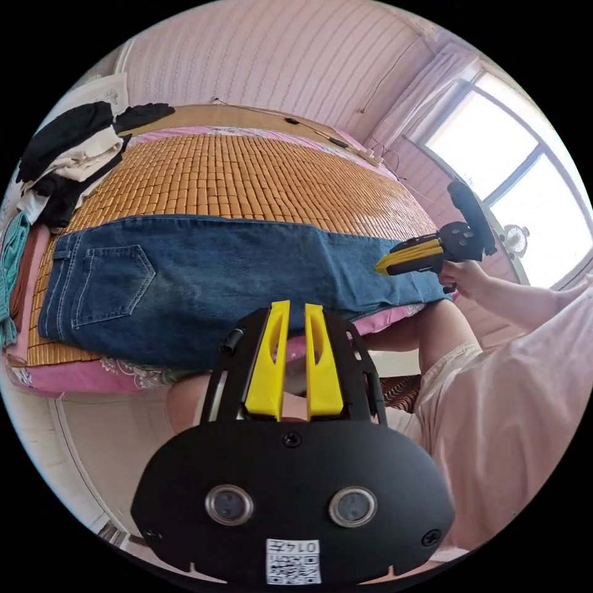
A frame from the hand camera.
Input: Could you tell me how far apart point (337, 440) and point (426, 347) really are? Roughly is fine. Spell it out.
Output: Five hundred sixty-four millimetres
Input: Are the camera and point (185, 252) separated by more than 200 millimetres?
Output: Yes
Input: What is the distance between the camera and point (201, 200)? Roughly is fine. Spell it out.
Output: Three hundred forty-nine millimetres
